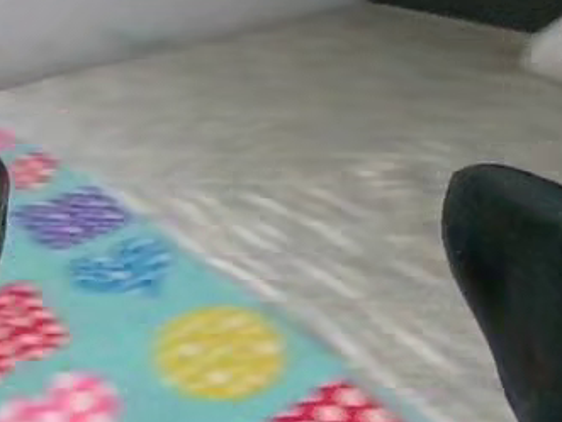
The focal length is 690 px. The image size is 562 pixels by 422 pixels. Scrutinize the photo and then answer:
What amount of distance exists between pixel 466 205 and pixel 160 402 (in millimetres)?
575

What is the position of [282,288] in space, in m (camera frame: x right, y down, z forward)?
(0.000, 0.087, 0.793)

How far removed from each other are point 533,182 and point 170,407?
1.907 ft

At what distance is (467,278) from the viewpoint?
10.2 cm

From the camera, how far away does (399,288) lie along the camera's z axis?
80.3 centimetres

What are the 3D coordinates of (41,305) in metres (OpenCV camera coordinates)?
(-0.261, 0.105, 0.743)

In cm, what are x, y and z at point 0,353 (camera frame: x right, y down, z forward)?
(-27.8, 14.3, 67.4)

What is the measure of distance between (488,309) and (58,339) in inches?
26.10

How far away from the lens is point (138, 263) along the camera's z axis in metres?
0.82

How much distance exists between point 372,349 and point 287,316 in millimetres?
94

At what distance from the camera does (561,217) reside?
0.08 m

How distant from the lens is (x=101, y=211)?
0.94 metres

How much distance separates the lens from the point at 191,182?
3.345ft

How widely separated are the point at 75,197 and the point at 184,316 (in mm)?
324

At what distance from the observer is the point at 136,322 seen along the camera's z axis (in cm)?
72.8

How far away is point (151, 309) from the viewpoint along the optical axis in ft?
2.46

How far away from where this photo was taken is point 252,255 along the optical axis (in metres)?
0.85

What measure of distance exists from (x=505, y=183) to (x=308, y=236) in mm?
802
